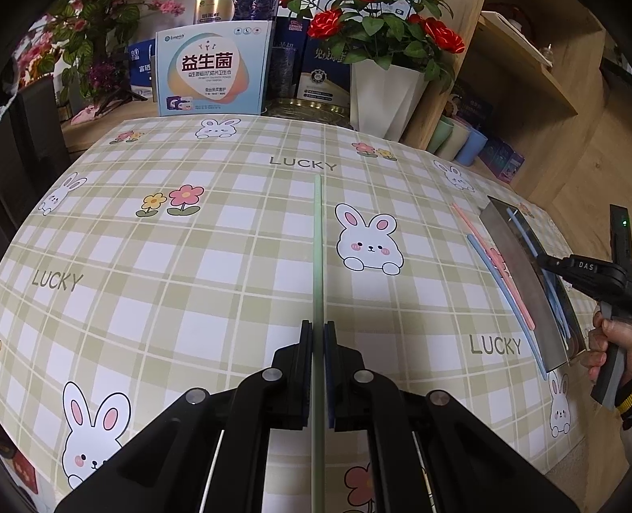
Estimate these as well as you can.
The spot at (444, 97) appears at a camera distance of 36.5 cm.
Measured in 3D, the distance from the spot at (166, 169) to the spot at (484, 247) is 45.0 cm.
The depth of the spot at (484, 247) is 29.3 cm.
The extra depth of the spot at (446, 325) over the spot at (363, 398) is 13.1 cm.
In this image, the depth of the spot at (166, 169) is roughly 27.3 cm.
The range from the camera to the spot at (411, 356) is 17.7 cm.
